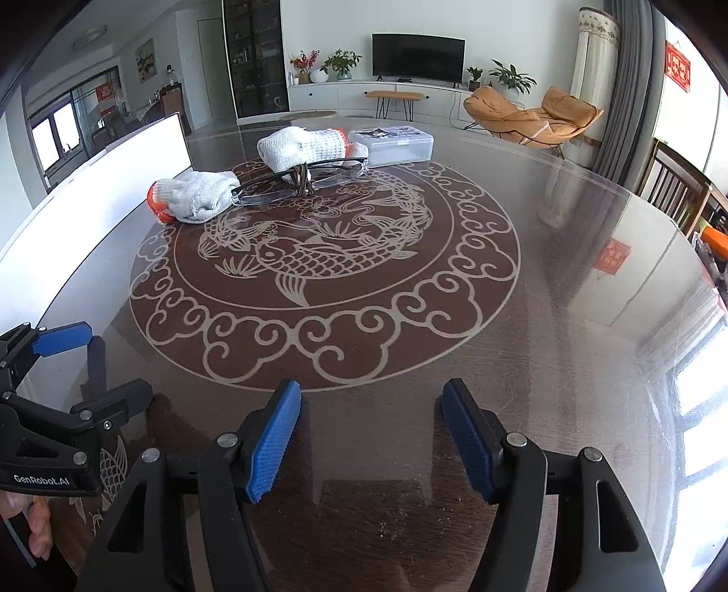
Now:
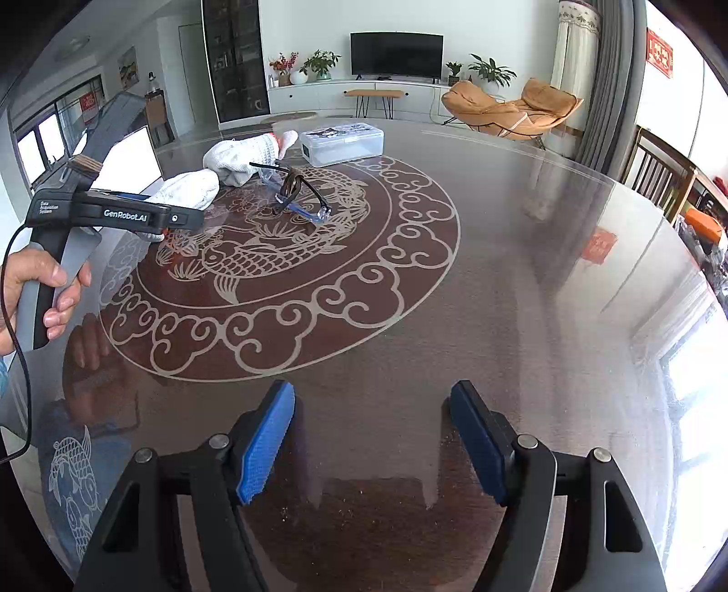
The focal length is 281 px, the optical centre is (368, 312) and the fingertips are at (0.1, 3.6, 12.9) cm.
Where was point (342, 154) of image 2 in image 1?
[392, 156]
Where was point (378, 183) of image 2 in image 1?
[433, 189]
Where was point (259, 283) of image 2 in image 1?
[330, 286]
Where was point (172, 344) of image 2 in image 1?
[230, 347]
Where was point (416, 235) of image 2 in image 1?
[481, 246]
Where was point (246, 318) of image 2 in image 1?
[321, 322]
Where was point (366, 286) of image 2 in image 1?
[444, 295]
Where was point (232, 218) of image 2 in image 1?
[285, 213]
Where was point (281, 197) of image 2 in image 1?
[338, 195]
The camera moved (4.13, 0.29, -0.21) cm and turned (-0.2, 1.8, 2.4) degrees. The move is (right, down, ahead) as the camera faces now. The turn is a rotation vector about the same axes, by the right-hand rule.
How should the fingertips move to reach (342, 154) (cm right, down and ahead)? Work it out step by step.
In image 1: (392, 156)
Lens distortion: too large to triangulate
Estimated depth ≈ 28.1 cm
Right of the camera ≈ -2.9 cm
Down from the camera ≈ -18.0 cm
Offset = (right, down, depth) - fingertips = (-2.9, -18.0, 28.1) - (0.1, 3.6, 12.9) = (-3.0, -21.6, 15.2) cm
Between the fingers? no
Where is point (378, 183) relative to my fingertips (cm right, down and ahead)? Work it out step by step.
In image 1: (433, 189)
Lens distortion: too large to triangulate
Estimated depth ≈ 25.3 cm
Right of the camera ≈ 1.0 cm
Down from the camera ≈ -12.6 cm
Offset = (right, down, depth) - fingertips = (1.0, -12.6, 25.3) - (0.1, 3.6, 12.9) = (0.9, -16.2, 12.4) cm
Between the fingers? no
